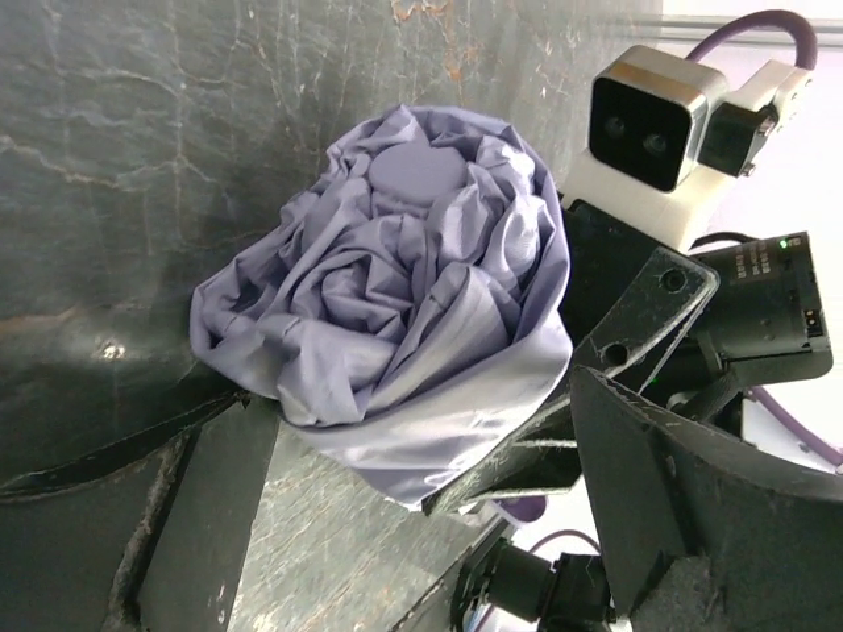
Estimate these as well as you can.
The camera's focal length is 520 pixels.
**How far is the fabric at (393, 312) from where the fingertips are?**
Approximately 5 centimetres

